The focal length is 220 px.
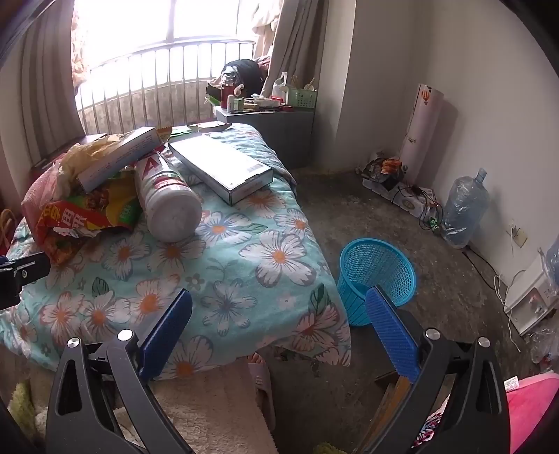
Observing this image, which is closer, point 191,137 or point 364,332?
point 191,137

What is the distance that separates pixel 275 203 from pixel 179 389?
25.1cm

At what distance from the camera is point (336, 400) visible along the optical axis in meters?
0.469

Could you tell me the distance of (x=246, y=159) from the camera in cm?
31.8

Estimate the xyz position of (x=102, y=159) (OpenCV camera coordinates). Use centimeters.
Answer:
(-22.9, -9.4, 20.1)

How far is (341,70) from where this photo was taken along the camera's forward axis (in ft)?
3.317

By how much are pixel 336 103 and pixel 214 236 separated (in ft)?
4.292

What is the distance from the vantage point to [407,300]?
49.4cm

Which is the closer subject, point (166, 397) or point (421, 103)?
point (166, 397)

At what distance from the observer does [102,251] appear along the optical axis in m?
0.202

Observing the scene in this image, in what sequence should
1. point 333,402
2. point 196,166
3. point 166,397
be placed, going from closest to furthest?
1. point 166,397
2. point 196,166
3. point 333,402

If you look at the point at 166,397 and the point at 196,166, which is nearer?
the point at 166,397

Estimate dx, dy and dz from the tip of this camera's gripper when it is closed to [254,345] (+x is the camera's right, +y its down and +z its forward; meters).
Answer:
(-0.021, 0.064, 0.039)

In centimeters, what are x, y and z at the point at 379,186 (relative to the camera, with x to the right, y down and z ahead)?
(65.5, -28.2, 125.2)

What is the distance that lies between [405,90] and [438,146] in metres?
0.516

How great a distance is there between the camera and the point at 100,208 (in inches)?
8.39

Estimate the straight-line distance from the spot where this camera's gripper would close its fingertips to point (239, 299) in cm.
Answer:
6.8

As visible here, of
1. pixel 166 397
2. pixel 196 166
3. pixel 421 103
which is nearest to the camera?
pixel 166 397

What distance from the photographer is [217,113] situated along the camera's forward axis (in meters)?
1.152

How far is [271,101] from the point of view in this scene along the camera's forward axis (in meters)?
1.144

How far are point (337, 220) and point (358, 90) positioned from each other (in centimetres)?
86.1

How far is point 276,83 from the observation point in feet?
3.859

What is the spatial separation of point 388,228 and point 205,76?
2.255 metres

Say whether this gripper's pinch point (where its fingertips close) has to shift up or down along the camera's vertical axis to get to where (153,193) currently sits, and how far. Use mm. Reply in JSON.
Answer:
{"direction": "up", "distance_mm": 75}

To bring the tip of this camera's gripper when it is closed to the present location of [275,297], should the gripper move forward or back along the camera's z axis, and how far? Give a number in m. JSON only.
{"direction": "forward", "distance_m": 0.060}

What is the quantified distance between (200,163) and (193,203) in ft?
0.374

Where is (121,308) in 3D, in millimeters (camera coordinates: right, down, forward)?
(-148, 74, 155)
